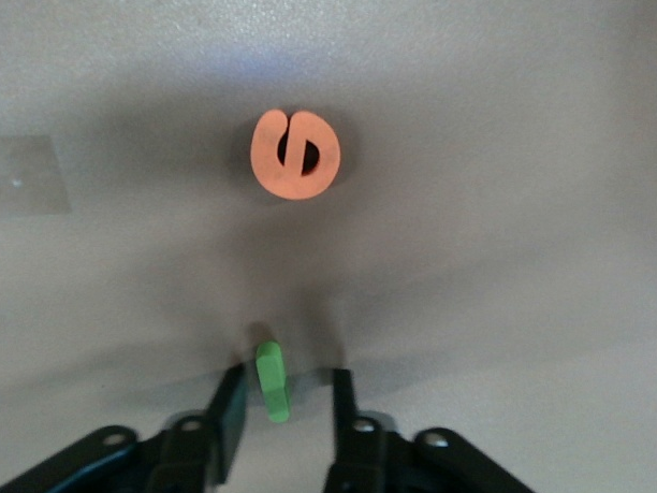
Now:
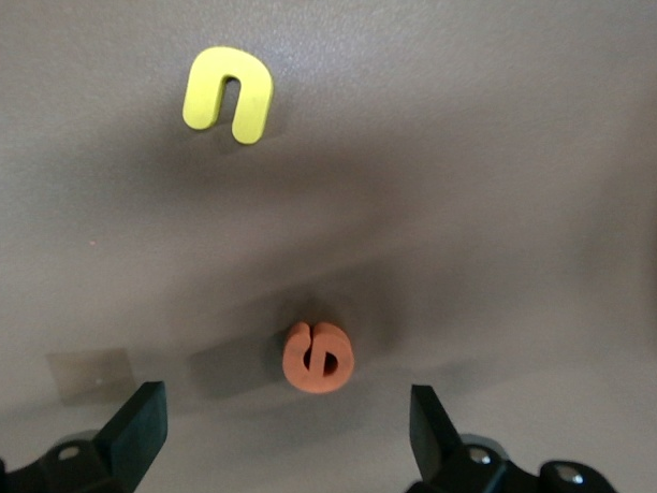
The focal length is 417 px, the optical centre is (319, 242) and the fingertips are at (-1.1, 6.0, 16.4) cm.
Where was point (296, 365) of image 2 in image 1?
[268, 158]
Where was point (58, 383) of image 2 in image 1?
out of view
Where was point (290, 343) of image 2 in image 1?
[261, 124]
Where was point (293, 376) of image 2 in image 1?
[264, 173]
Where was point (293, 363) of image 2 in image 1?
[264, 155]
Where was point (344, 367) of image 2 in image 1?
[327, 163]
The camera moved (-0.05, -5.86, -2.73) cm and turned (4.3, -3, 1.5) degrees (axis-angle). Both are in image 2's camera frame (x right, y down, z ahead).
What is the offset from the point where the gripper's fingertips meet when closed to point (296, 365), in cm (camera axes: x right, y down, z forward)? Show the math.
Same point in image 1: (268, 158)
Lens distortion: small
Corrected for the turn = (268, 158) rotated by (-4.3, 3, -1.5) degrees = (289, 192)
Disparity in y = 192 - 365 = -173 px
Pixels from centre = 192 - 242 = -50 px
Depth = (focal length * move down - pixels from centre * move ahead) / disparity = (417 * (-5.86) - (-50) * (-2.73)) / (-173) = (-2443.62 - 136.5) / (-173) = -2580.12 / (-173) = 14.9 cm
Right of the camera = (x - centre x) * depth / focal length = (296 - 319) * 14.9 / 417 = -0.8 cm
Down from the camera = (y - centre y) * depth / focal length = (365 - 242) * 14.9 / 417 = 4.4 cm
From the fingertips = (right, down, depth) - fingertips = (-0.8, 4.4, 14.9) - (-1.1, 6.0, 16.4) = (0.3, -1.6, -1.5) cm
Is that point where the fingertips would close? maybe
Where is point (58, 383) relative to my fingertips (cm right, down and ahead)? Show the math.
Same point in image 1: out of view, so can't triangulate
Depth by eye: about 15.6 cm
Right of the camera: about -9.9 cm
Down from the camera: about 5.4 cm
From the fingertips = (right, down, depth) - fingertips = (-9.9, 5.4, 15.6) - (-1.1, 6.0, 16.4) = (-8.8, -0.6, -0.8) cm
Is that point where the fingertips would close? no
